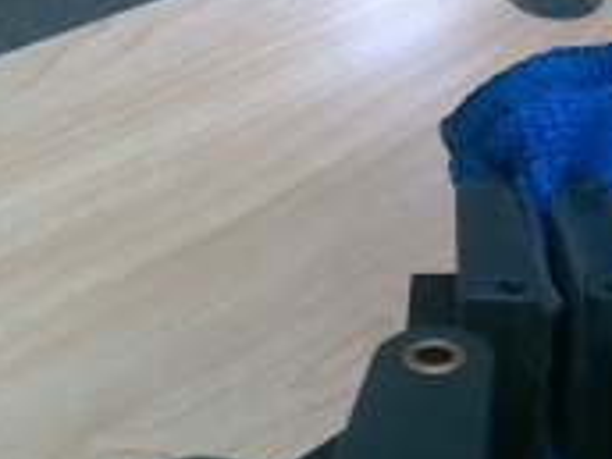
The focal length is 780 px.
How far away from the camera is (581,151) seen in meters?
0.100

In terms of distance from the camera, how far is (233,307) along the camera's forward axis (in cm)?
25.5

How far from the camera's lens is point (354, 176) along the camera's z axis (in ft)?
0.924

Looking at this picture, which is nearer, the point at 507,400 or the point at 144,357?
the point at 507,400

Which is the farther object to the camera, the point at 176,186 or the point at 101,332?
the point at 176,186

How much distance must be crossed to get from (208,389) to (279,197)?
0.239ft

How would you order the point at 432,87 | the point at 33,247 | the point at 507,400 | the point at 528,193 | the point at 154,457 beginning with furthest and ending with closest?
the point at 432,87, the point at 33,247, the point at 154,457, the point at 528,193, the point at 507,400

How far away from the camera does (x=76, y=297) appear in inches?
10.33

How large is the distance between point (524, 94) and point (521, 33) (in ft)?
0.781

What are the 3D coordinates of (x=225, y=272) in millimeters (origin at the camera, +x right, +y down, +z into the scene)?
(-25, 14, 263)

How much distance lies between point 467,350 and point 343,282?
0.186m

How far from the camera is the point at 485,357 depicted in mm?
69

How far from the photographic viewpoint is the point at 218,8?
0.342m

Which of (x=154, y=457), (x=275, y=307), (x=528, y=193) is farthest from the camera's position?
(x=275, y=307)

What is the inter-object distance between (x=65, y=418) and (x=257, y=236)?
7.9cm

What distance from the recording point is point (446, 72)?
1.015ft

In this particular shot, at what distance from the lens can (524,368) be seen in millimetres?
76

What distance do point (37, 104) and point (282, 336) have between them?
14.1cm

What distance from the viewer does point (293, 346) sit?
0.245 metres

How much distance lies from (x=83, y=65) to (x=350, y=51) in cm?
10.6

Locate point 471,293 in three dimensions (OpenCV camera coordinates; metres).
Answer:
(0.017, 0.006, 0.077)

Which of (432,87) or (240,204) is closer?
(240,204)

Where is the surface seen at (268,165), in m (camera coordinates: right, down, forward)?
(-0.012, -0.024, 0.288)
